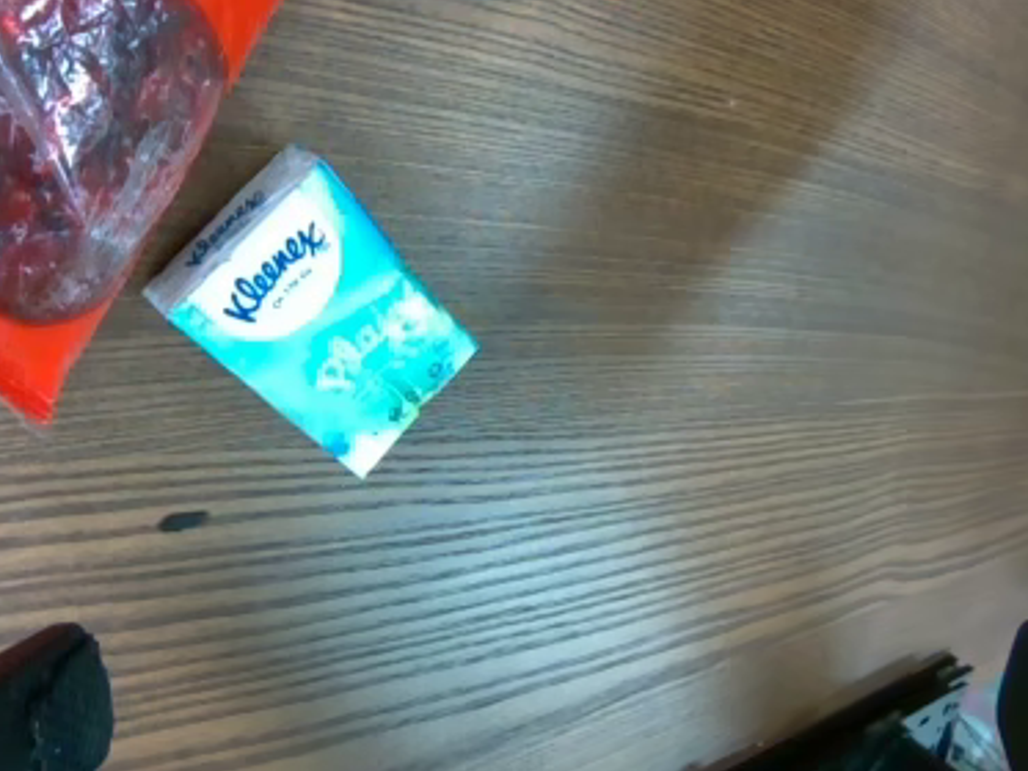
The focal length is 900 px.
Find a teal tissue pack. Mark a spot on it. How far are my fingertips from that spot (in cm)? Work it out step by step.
Where the fingertips would meet: pixel (546, 671), depth: about 9.5 cm
Teal tissue pack: pixel (293, 296), depth: about 21.1 cm
Ahead = object depth - fingertip depth = 21.1 - 9.5 = 11.6 cm
Right of the fingertips: about -6.1 cm
Down from the fingertips: about -4.8 cm
Total distance = sqrt(ahead^2 + right^2 + down^2) = sqrt(11.6^2 + (-6.1)^2 + (-4.8)^2) = 14.0 cm
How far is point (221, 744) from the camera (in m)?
0.282
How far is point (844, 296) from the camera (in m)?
0.419
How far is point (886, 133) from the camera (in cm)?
39.5
